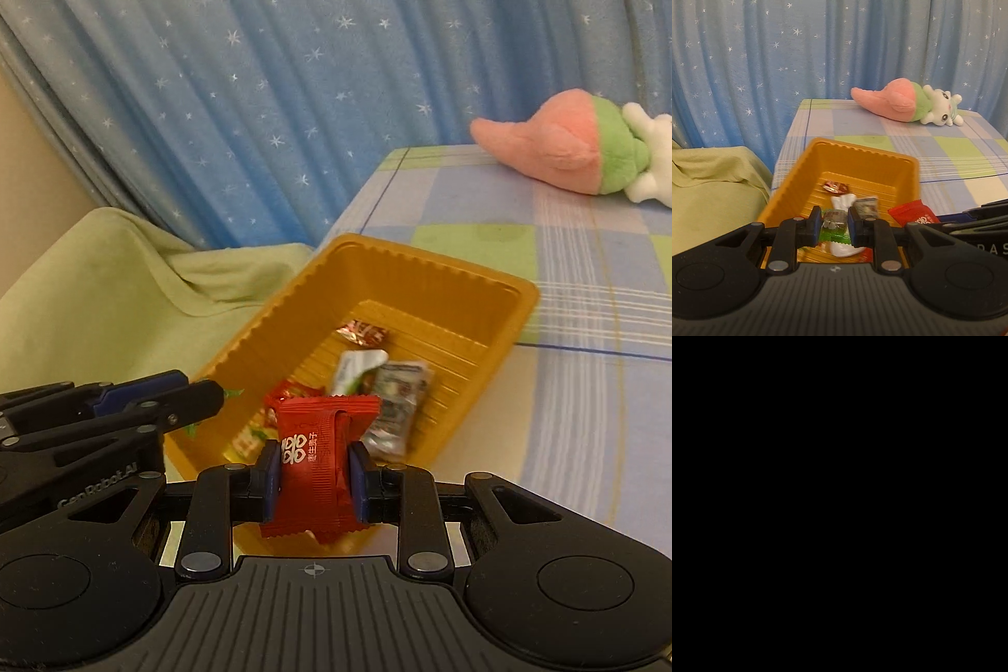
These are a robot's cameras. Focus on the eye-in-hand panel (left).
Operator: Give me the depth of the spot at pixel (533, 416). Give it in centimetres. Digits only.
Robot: 26.6
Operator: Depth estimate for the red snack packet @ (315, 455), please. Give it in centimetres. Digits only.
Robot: 13.0
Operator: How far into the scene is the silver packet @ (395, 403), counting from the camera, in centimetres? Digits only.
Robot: 29.1
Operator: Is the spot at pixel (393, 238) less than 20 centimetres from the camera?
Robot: No
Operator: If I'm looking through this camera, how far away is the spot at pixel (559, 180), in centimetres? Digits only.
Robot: 40.4
